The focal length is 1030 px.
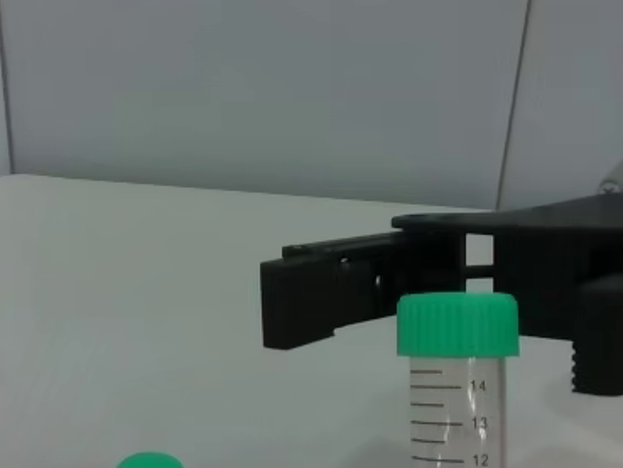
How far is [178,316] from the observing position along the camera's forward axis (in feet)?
2.007

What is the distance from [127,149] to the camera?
2.654 ft

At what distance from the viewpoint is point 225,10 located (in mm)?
763

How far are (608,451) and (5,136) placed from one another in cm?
51.6

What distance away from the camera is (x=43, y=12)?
0.766 metres

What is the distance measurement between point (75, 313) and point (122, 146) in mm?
234

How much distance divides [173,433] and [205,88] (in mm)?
353

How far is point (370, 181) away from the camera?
0.814 meters

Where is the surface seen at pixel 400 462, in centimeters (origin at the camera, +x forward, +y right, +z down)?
(50.1, 4.3, 11.1)

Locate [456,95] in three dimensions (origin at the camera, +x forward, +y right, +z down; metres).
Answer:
(0.785, 0.106, -0.102)

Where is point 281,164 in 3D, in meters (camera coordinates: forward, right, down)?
(0.810, -0.024, -0.054)

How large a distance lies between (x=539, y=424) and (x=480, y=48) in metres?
0.327

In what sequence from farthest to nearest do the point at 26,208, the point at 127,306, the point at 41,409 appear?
the point at 26,208 > the point at 127,306 > the point at 41,409

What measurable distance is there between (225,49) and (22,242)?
0.212 m

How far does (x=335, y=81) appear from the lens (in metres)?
0.782

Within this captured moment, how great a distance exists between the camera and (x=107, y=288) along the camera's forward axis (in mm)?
638

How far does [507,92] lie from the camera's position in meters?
0.784

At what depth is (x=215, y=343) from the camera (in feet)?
1.923

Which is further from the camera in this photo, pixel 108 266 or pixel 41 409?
pixel 108 266

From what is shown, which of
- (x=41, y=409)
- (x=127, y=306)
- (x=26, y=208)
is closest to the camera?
(x=41, y=409)

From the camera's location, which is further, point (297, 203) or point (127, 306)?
point (297, 203)

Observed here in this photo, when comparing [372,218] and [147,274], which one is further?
[372,218]

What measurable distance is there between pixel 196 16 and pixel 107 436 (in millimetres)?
374
